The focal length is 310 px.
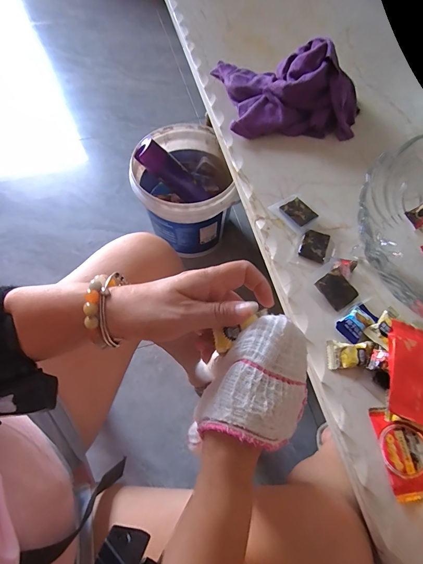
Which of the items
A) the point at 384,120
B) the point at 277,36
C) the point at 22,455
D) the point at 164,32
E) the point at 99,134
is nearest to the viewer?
the point at 22,455

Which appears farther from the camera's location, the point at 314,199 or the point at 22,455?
the point at 314,199

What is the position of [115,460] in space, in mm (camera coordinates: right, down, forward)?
(-220, 406, 711)

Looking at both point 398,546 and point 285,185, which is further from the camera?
point 285,185

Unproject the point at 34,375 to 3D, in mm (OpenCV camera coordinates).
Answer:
(-145, 77, 255)

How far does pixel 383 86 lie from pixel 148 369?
0.754 meters

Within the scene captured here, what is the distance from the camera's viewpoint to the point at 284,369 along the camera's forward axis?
0.751ft

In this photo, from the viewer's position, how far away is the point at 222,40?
579 millimetres

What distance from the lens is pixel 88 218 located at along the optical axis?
96.8cm

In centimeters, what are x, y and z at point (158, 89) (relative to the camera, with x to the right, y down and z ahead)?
(-19.9, -72.4, 117.1)

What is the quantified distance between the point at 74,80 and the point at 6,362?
1.308 m

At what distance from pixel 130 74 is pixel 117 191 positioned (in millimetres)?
577

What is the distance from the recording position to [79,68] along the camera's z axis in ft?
3.960

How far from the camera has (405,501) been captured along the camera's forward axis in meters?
0.284

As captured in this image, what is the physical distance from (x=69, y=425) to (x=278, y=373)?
0.291 m

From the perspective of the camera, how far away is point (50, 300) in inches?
9.44

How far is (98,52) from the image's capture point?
123.7cm

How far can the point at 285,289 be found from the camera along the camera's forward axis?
377mm

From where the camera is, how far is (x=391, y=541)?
0.894 ft

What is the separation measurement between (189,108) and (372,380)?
111.0 cm

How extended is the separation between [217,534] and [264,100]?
51.5 cm

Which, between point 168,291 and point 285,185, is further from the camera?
point 285,185

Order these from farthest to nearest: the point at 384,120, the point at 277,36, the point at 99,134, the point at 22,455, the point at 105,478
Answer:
the point at 99,134 → the point at 277,36 → the point at 384,120 → the point at 105,478 → the point at 22,455
